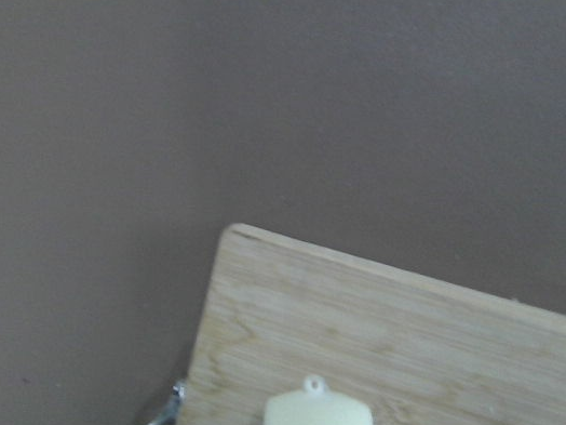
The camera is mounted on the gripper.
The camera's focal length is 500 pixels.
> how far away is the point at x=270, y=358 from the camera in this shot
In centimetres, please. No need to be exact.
17
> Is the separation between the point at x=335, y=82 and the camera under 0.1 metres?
no
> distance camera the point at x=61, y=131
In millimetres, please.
198
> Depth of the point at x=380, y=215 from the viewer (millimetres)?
185
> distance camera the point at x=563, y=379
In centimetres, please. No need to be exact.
16
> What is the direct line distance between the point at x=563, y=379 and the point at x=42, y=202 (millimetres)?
202
